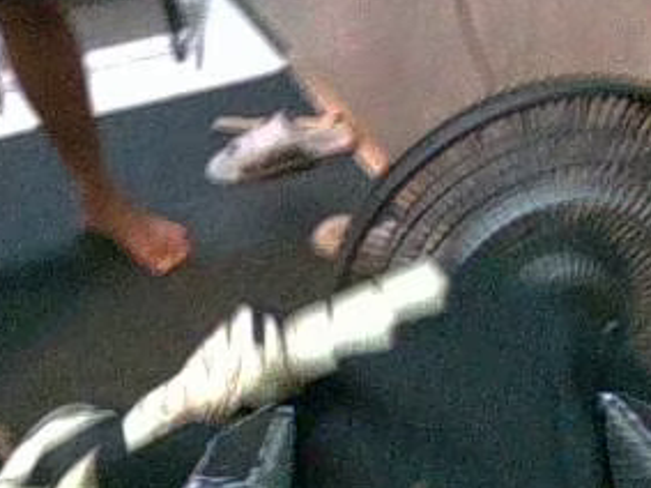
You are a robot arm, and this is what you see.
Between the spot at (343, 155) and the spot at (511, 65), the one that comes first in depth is the spot at (511, 65).
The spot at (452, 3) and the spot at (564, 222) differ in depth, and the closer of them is the spot at (564, 222).
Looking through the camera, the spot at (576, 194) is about 60.7 centimeters away.
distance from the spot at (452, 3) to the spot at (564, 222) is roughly 54.6 centimeters
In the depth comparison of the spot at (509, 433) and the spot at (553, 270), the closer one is the spot at (509, 433).
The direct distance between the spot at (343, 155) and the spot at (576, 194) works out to 83.9 centimeters.
